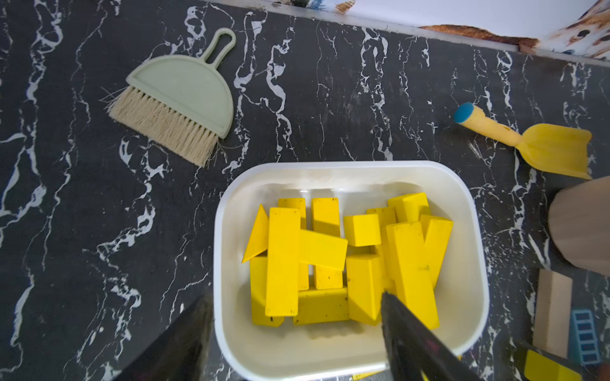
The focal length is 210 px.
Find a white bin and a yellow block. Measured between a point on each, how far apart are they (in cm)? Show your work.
White bin: at (327, 350), depth ~ 19.4 cm
Yellow block: at (284, 218), depth ~ 20.0 cm
Offset in the image plane ~ 11.8 cm
Depth offset = 20.0 - 19.4 = 0.6 cm
Total distance = sqrt(offset in the image plane**2 + depth offset**2) = sqrt(11.8**2 + 0.6**2) = 11.8 cm
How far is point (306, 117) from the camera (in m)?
0.27
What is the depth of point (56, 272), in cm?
20.9
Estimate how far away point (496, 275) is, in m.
0.27
